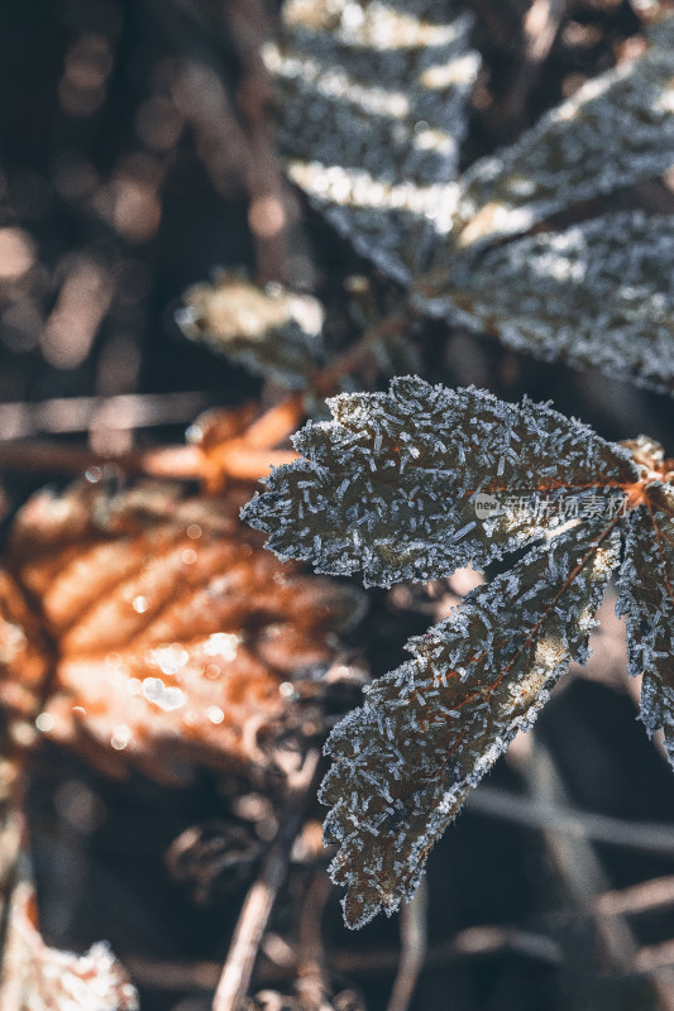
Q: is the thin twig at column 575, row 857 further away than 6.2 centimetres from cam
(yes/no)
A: Yes
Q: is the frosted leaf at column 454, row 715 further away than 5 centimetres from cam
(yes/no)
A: Yes
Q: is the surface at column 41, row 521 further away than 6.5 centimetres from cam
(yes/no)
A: Yes
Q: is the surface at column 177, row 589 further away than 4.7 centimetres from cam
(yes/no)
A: Yes
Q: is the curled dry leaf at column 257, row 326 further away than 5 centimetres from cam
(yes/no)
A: Yes
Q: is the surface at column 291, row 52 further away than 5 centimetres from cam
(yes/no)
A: Yes
